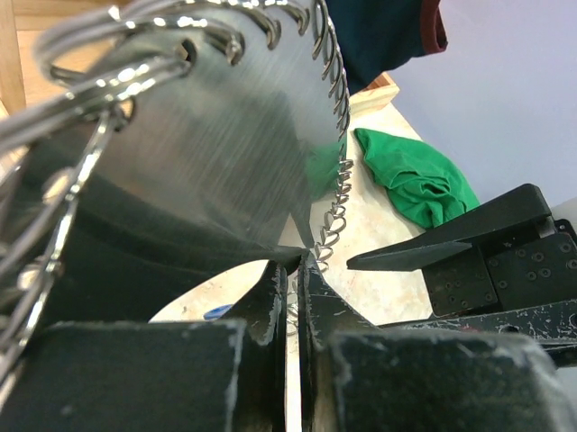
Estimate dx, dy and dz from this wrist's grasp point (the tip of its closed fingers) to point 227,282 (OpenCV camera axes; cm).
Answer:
(-6.6, 4.6, 20.2)

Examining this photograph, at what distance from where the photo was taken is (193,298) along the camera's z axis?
12.88 inches

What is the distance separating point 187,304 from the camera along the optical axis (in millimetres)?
322

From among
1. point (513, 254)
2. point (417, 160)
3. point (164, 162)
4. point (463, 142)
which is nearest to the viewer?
point (164, 162)

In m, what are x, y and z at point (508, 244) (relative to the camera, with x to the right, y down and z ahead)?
(0.133, 0.017, 0.216)

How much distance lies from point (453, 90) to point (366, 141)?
24.4 centimetres

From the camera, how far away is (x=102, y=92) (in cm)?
7.0

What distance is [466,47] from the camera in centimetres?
61.8

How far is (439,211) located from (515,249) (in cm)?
30.6

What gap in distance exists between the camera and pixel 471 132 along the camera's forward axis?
670mm

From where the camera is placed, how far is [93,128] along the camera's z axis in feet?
0.24

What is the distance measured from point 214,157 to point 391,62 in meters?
0.40

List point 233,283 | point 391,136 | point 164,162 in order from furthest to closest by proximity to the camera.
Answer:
point 391,136, point 233,283, point 164,162

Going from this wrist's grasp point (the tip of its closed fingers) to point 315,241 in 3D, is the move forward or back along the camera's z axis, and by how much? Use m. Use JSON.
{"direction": "forward", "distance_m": 0.025}

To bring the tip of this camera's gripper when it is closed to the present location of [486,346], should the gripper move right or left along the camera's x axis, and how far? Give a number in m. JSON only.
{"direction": "right", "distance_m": 0.018}

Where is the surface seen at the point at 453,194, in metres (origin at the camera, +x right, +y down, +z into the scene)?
(0.236, -0.032, 0.517)

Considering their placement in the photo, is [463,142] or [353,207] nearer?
[353,207]

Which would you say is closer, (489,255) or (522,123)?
(489,255)

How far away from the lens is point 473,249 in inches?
8.99

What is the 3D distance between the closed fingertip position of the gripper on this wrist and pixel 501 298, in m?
0.14

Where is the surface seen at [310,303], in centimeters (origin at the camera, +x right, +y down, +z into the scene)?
(0.5, 2.3, 9.3)

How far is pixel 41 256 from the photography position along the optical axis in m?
0.07

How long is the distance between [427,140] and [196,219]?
703 mm

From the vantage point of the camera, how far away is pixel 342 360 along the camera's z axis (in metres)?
0.03

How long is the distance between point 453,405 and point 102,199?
83 millimetres

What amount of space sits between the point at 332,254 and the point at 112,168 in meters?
0.35

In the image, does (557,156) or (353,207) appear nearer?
(353,207)
